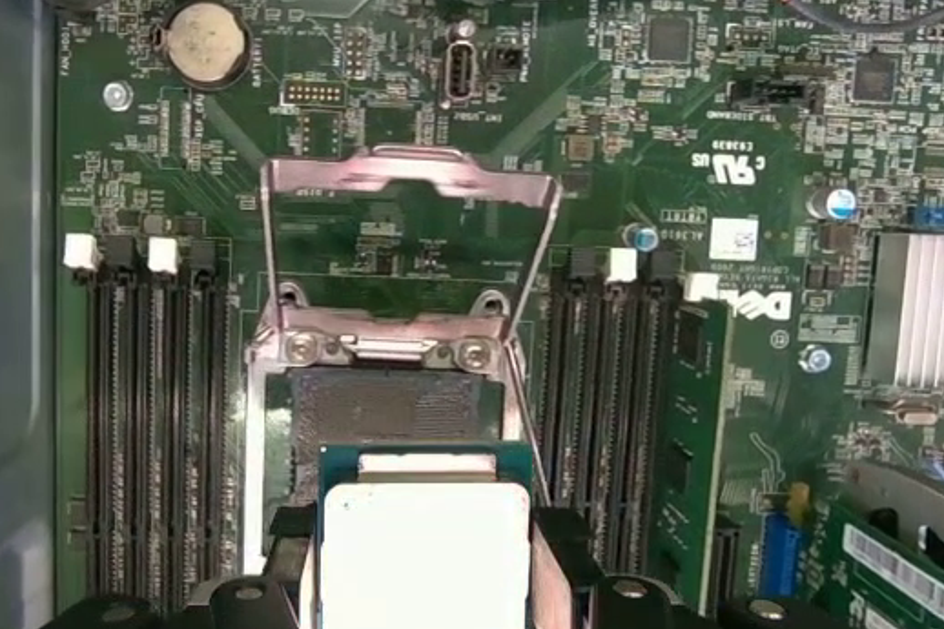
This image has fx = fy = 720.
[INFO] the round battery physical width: 2.4 cm.
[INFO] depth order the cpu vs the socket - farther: The socket.
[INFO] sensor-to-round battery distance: 18.6 cm.
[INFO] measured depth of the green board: 19.8 cm.
